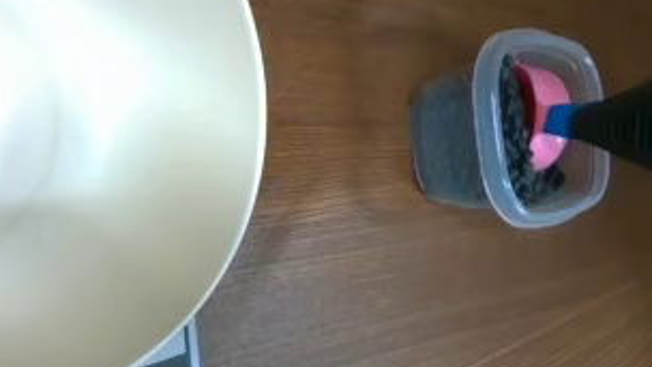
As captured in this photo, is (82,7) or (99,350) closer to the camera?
(99,350)

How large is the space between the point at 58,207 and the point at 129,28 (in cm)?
6.4

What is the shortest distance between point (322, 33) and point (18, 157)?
0.202 m

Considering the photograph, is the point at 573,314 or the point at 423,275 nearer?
the point at 423,275

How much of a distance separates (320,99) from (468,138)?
8.8cm

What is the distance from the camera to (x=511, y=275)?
520mm

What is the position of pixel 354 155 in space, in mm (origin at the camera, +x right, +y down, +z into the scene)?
(18, -16, 407)

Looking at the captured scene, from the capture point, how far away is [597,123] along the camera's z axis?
382 millimetres

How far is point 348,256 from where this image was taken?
15.61 inches

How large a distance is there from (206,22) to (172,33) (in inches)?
0.55

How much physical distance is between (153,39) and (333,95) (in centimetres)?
17.1

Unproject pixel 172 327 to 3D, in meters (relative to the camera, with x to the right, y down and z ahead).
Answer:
(-0.042, 0.039, 0.193)

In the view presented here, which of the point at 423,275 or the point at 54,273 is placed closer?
the point at 54,273

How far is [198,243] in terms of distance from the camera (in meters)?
0.217

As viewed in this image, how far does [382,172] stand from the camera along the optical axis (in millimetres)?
423

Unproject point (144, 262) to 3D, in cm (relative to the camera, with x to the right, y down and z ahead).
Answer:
(-5.5, 2.5, 22.1)

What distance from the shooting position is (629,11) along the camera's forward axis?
743 mm

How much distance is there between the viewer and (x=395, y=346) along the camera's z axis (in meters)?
0.417

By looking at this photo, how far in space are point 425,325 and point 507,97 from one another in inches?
6.00

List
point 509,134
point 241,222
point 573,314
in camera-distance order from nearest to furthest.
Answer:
point 241,222 < point 509,134 < point 573,314

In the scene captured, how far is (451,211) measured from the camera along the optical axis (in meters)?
0.471

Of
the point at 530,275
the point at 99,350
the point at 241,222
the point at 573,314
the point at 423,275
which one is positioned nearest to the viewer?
the point at 99,350

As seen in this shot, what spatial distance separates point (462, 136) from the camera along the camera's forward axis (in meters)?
0.406
